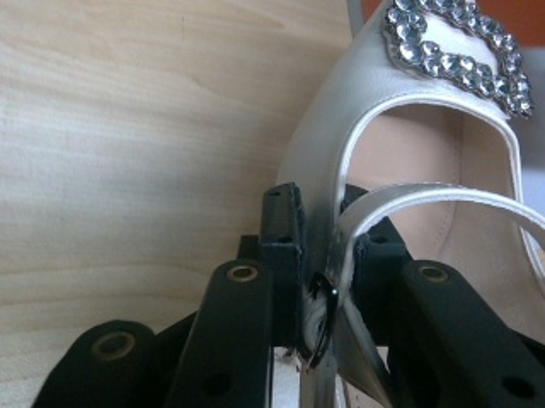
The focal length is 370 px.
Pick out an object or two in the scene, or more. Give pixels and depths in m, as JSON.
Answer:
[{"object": "rhinestone buckle", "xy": [457, 51], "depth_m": 0.139}]

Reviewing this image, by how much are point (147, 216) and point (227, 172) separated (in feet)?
0.151

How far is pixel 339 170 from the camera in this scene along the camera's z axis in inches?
4.19

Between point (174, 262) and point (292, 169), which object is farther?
point (174, 262)

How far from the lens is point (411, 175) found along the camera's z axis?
0.535 feet

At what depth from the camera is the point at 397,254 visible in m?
0.078

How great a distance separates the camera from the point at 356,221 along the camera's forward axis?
0.088 metres

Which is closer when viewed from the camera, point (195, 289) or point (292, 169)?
point (292, 169)

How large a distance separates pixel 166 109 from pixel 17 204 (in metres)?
0.078

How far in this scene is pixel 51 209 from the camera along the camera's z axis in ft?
0.512

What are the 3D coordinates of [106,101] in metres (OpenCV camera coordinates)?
(-0.079, -0.049, 0.177)

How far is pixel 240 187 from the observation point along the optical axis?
0.633 ft

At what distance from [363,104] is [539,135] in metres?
0.267

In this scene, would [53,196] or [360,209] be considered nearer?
[360,209]

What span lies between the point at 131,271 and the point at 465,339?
0.141 m

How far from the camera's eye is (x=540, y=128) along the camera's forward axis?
0.305 meters

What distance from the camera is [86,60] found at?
0.178 metres

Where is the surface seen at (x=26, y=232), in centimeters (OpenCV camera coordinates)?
(-9.9, 1.1, 15.0)
